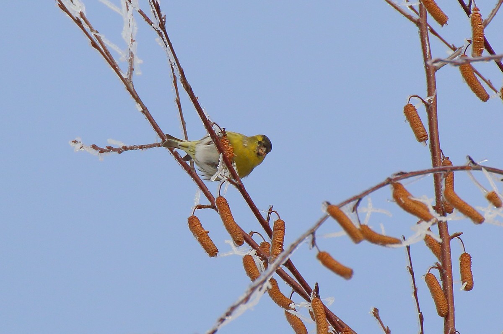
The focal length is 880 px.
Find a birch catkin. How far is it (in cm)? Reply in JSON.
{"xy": [448, 185], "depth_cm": 81.9}
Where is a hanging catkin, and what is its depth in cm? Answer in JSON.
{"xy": [477, 32], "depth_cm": 85.1}
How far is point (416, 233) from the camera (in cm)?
75.1
